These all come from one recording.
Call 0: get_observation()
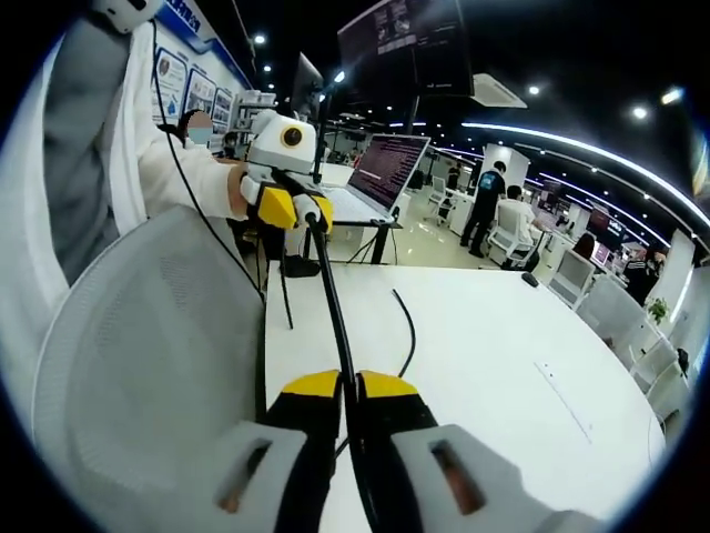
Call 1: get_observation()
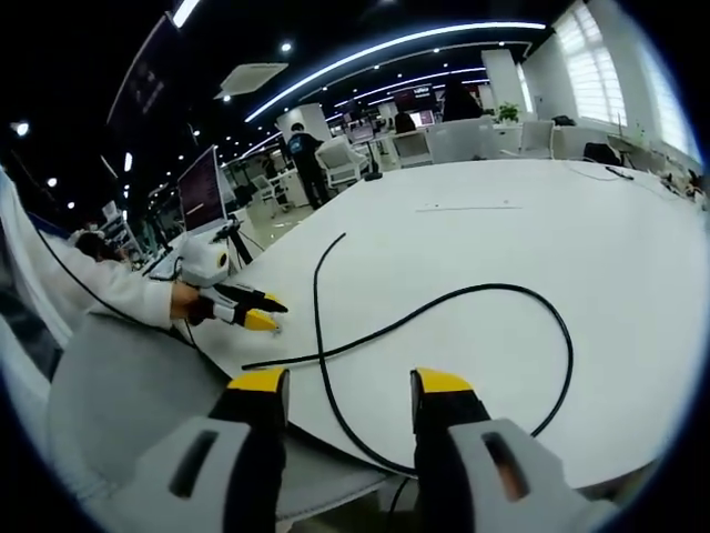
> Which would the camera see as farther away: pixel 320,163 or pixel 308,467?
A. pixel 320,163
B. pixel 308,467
A. pixel 320,163
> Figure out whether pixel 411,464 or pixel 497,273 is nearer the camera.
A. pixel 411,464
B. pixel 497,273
A. pixel 411,464
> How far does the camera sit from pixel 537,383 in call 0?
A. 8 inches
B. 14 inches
B. 14 inches
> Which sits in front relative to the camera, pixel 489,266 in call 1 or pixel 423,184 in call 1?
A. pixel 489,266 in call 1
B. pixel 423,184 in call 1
A. pixel 489,266 in call 1
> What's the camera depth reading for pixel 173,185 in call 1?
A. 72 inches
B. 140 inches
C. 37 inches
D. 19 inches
B. 140 inches
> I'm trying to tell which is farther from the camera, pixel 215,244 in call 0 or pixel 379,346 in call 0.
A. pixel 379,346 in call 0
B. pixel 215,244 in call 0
A. pixel 379,346 in call 0
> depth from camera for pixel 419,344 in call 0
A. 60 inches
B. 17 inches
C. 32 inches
B. 17 inches
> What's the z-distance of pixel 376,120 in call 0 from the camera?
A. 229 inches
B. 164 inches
B. 164 inches
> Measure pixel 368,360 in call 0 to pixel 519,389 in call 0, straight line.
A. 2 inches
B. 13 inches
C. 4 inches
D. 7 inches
B. 13 inches
